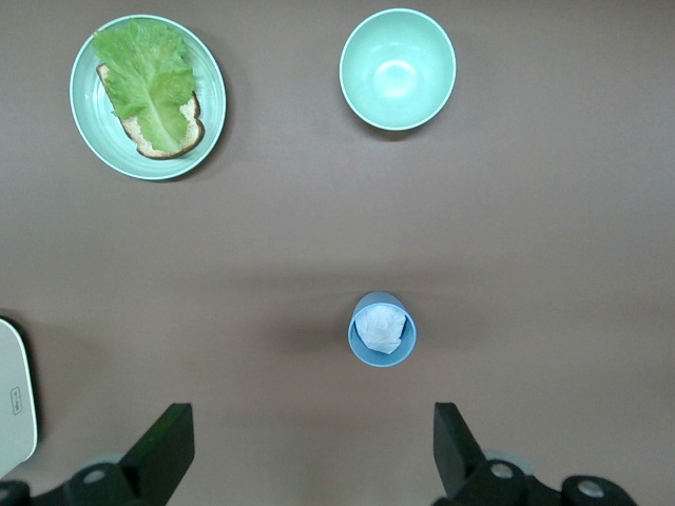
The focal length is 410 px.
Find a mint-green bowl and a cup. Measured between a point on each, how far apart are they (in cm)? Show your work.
Mint-green bowl: pixel (397, 62), depth ≈ 51.2 cm
Cup: pixel (375, 358), depth ≈ 50.2 cm
Gap across the image ≈ 37.1 cm
Depth gap = 51.2 - 50.2 = 1.0 cm
Straight-line distance = sqrt(gap across the image^2 + depth gap^2) = sqrt(37.1^2 + 1.0^2) = 37.1 cm
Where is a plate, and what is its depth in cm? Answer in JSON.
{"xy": [99, 127], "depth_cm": 53.5}
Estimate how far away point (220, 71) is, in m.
0.531
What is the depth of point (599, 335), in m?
0.576
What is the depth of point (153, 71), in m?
0.502
